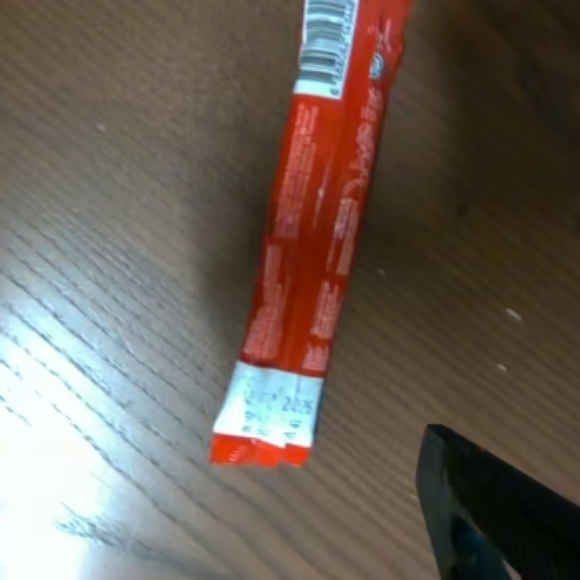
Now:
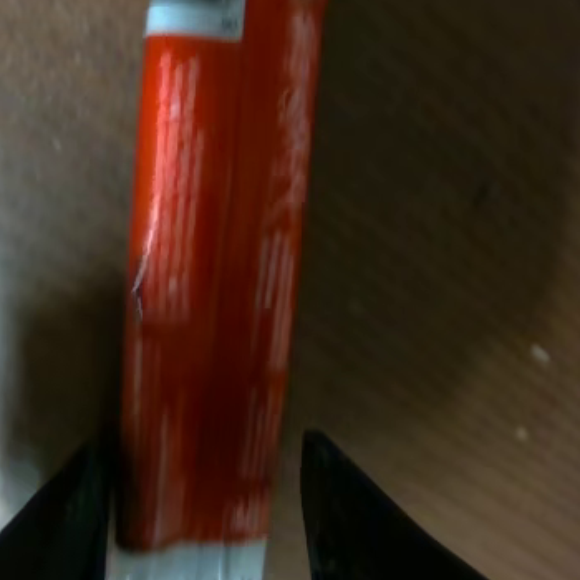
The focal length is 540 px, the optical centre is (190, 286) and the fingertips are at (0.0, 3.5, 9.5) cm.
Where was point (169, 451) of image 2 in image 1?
[278, 309]
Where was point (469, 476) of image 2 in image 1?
[464, 393]
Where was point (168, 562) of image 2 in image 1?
[267, 376]
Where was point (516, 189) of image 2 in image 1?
[490, 208]
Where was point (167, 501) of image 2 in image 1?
[271, 338]
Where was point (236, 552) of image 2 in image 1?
[304, 380]
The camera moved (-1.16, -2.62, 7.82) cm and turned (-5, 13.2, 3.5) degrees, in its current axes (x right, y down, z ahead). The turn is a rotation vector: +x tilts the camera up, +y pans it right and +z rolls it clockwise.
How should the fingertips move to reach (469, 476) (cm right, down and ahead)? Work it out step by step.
Match in image 1: (464, 393)
Lens distortion: small
Without the rotation = (464, 393) rotated by (5, -13.2, -3.5) degrees = (323, 326)
Parallax in y = 326 - 476 = -150 px
Pixels from centre = 326 - 286 = 40 px
Depth = (focal length * move down - pixels from centre * move ahead) / parallax = (540 * (-2.62) - 40 * 7.82) / (-150) = (-1414.8 - 312.8) / (-150) = -1727.6 / (-150) = 11.5 cm
Right of the camera = (x - centre x) * depth / focal length = (469 - 190) * 11.5 / 540 = 5.9 cm
Down from the camera = (y - centre y) * depth / focal length = (476 - 286) * 11.5 / 540 = 4.0 cm
From the fingertips = (right, down, depth) - fingertips = (5.9, 4.0, 11.5) - (0.0, 3.5, 9.5) = (5.9, 0.5, 2.0) cm
Between the fingers? no
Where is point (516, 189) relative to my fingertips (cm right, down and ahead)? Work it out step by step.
Match in image 1: (490, 208)
Lens distortion: small
Without the rotation = (490, 208) rotated by (5, -13.2, -3.5) degrees = (341, 155)
Parallax in x = 341 - 516 = -175 px
Pixels from centre = 341 - 190 = 151 px
Depth = (focal length * move right - pixels from centre * move ahead) / parallax = (540 * (-1.16) - 151 * 7.82) / (-175) = (-626.4 - 1180.82) / (-175) = -1807.22 / (-175) = 10.3 cm
Right of the camera = (x - centre x) * depth / focal length = (516 - 190) * 10.3 / 540 = 6.2 cm
Down from the camera = (y - centre y) * depth / focal length = (189 - 286) * 10.3 / 540 = -1.9 cm
From the fingertips = (right, down, depth) - fingertips = (6.2, -1.9, 10.3) - (0.0, 3.5, 9.5) = (6.2, -5.4, 0.8) cm
Between the fingers? no
